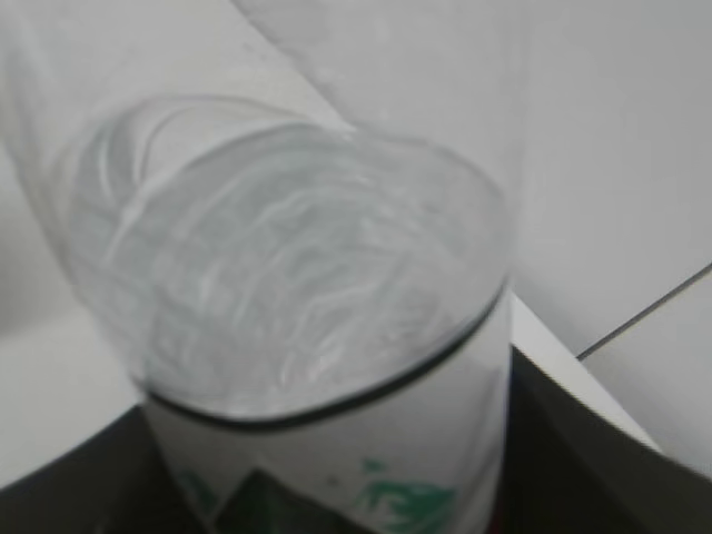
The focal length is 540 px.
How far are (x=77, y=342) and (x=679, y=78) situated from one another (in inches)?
12.05

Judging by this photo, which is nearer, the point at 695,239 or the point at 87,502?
the point at 87,502

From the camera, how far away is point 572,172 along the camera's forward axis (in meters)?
0.33

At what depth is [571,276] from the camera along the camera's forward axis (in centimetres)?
34.8

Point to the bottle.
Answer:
(299, 300)

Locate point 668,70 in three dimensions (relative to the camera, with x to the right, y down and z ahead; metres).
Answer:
(0.159, -0.091, 0.284)

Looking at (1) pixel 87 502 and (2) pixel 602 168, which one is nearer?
(1) pixel 87 502

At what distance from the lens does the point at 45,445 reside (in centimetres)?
18.0

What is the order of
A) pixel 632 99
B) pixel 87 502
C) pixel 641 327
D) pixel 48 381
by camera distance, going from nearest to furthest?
pixel 87 502
pixel 48 381
pixel 632 99
pixel 641 327

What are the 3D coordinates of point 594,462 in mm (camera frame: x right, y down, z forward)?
(32, 29, 74)

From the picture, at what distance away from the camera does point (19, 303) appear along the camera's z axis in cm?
20.8

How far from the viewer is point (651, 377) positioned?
1.116 feet

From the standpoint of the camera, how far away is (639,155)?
0.30m

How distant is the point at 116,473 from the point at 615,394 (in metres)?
0.35

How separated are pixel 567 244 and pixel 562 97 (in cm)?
9.0

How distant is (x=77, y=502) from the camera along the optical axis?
6.5 cm

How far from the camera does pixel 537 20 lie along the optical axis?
0.31 meters

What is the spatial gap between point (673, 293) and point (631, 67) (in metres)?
0.13
